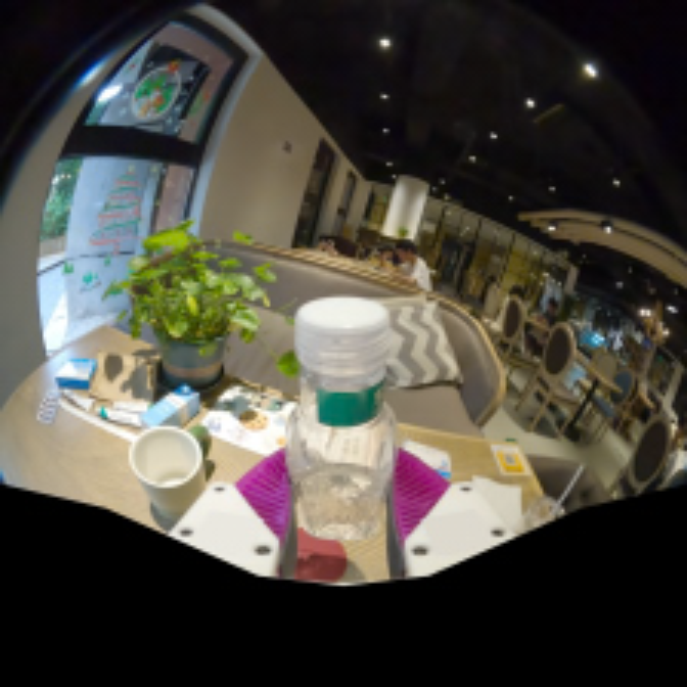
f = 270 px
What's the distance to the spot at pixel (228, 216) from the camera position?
174.5 cm.

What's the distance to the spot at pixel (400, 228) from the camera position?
454.2 cm.

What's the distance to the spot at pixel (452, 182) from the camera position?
462.8 cm.

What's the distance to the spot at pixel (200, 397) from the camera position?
43.3 cm.

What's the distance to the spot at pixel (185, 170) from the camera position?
118.5 cm.

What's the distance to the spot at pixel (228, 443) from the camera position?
36.8 cm.

